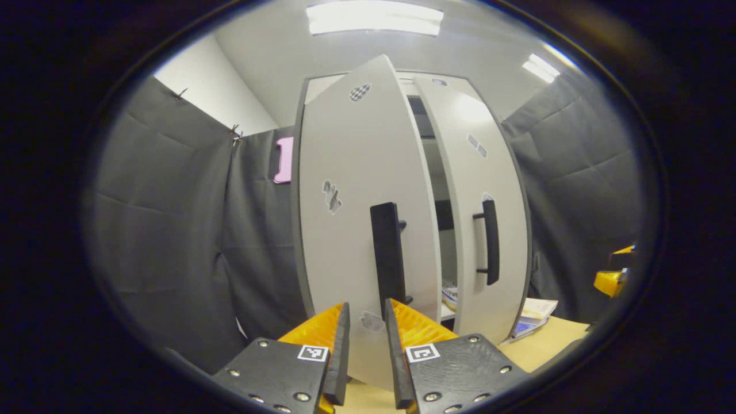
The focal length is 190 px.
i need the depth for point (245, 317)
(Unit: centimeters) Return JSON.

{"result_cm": 74.9}

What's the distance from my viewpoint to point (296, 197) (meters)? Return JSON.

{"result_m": 0.397}

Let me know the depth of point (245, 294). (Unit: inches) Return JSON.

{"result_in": 30.6}

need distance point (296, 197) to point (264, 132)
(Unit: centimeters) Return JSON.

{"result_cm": 103.3}

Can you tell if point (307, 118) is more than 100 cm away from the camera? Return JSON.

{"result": false}

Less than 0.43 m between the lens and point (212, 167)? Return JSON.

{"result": false}

